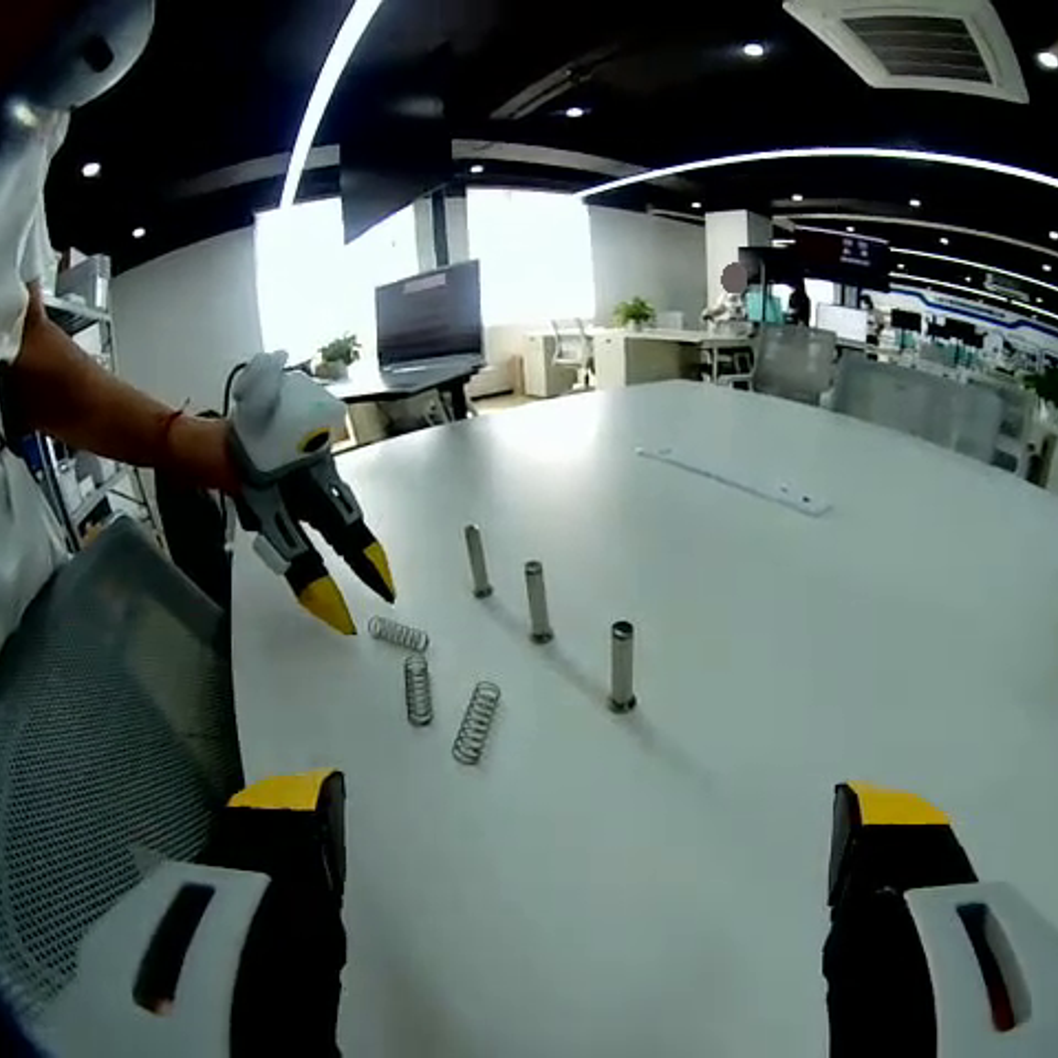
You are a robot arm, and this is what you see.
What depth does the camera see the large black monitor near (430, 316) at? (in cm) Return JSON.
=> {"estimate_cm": 95}
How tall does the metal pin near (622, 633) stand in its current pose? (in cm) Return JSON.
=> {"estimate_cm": 6}
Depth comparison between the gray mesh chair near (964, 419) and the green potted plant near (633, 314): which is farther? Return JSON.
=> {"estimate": "green potted plant"}
